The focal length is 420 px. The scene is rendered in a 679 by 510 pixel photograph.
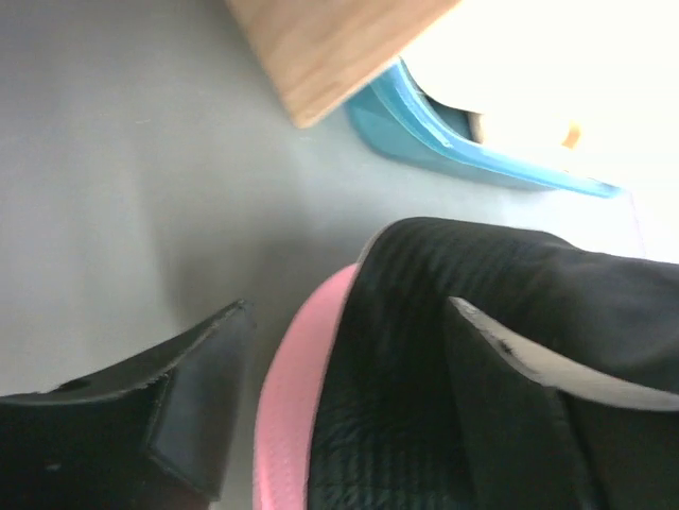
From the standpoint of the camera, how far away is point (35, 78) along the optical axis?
0.214 m

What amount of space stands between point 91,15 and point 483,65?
323 mm

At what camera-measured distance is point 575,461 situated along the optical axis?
6.4 cm

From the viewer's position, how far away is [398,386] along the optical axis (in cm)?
17.2

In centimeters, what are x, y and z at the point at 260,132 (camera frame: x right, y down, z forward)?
(-5.8, -8.5, 28.6)

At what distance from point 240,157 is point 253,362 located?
0.133 m

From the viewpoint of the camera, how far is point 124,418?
6.7 centimetres

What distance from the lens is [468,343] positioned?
12.1cm

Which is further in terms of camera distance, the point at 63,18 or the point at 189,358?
the point at 63,18

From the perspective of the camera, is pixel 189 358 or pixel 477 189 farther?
pixel 477 189

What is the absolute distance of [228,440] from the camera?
4.83 inches

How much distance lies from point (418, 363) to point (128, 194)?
181 mm

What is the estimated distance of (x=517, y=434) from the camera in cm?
8.6

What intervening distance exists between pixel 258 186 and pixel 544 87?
32.5cm

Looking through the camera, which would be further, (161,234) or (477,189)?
(477,189)

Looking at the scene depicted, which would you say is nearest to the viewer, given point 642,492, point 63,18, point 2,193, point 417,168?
point 642,492

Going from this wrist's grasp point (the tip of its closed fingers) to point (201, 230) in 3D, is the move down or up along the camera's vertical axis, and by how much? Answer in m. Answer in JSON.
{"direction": "up", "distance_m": 0.035}

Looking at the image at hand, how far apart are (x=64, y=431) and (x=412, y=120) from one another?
9.81 inches

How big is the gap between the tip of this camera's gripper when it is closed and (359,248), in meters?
0.174

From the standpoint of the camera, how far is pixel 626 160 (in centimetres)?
42.5

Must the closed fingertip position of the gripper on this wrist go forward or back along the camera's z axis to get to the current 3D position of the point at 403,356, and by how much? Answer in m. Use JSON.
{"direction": "forward", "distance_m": 0.027}

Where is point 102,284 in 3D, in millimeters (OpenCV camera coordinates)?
(-128, 15, 218)

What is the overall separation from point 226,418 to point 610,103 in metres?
0.488

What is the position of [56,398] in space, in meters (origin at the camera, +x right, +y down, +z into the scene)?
(-0.043, 0.021, 0.061)

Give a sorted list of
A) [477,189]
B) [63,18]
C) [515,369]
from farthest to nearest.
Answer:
[477,189] > [63,18] > [515,369]

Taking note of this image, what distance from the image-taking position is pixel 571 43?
414mm

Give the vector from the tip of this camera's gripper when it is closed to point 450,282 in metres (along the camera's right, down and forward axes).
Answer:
(0.046, -0.007, 0.037)
